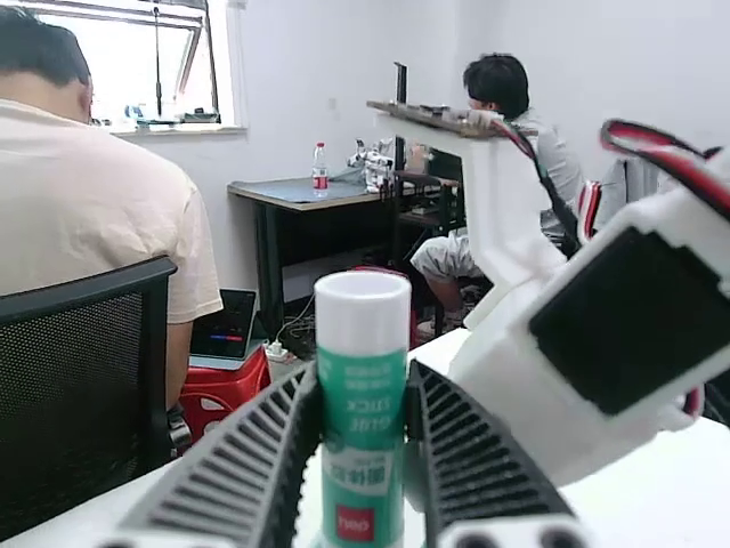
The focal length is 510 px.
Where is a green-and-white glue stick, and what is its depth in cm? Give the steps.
Position in the image: (363, 412)
Edges: (323, 409), (403, 409)
Apparent span = 403 - 323 = 80 px
True span: about 1.7 cm
Distance from the camera = focal length * true span / apparent span = 510 * 1.7 / 80 = 10.8 cm
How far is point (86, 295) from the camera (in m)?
0.512
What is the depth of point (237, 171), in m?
2.294
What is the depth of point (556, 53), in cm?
231.0
